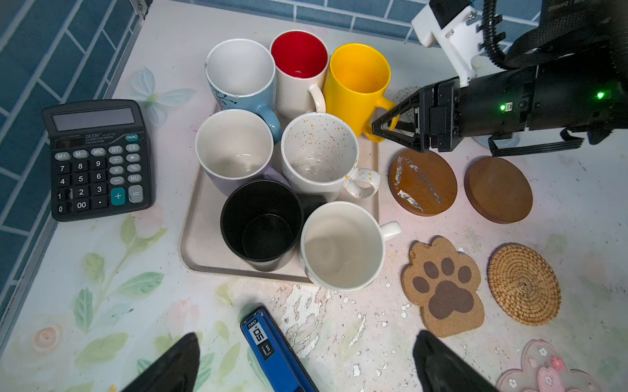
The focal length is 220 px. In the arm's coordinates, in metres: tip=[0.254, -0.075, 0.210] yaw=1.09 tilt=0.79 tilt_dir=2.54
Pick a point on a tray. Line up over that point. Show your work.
Tray: at (200, 237)
Spot straight below the gripper: (284, 308)
Error right in the image ≈ -0.117 m
Error up in the image ≈ 0.087 m
Image right, in the arm's axes = (cos(yaw), sin(yaw)) = (cos(1.09), sin(1.09)) = (0.462, 0.887)
Image up, in the arm's axes = (-sin(yaw), cos(yaw)) = (-0.887, 0.462)
Move = error right · image right + error up · image up = -0.117 · (0.462, 0.887) + 0.087 · (-0.887, 0.462) = (-0.131, -0.064) m
Target = tip + move = (0.254, -0.075) + (-0.131, -0.064) = (0.123, -0.139) m
Length of the move = √((-0.131)² + (-0.064)²) = 0.146 m
Already lined up (within 0.02 m)? 0.146 ≥ 0.02, so no
